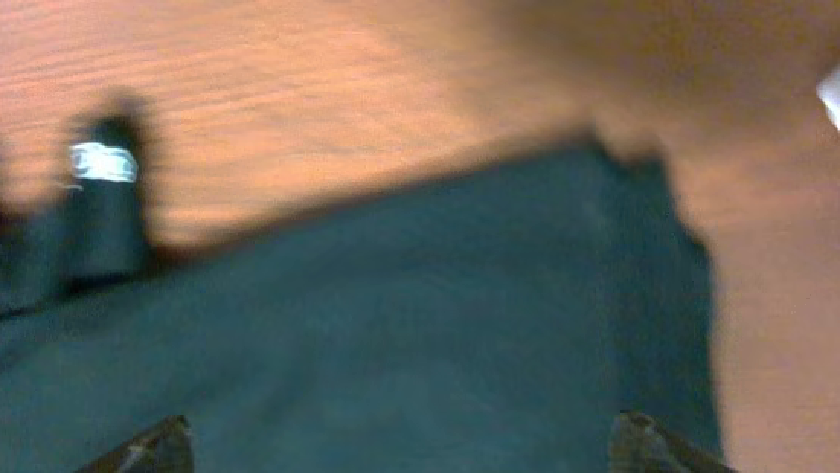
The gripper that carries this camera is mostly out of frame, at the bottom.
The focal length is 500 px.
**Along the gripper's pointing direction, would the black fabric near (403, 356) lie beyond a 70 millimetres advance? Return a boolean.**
True

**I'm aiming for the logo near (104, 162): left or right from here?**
Left.

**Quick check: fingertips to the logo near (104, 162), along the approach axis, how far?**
19.8 centimetres.

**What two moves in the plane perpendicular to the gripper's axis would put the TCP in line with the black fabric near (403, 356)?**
Right by 0.3 centimetres, then down by 7.3 centimetres.

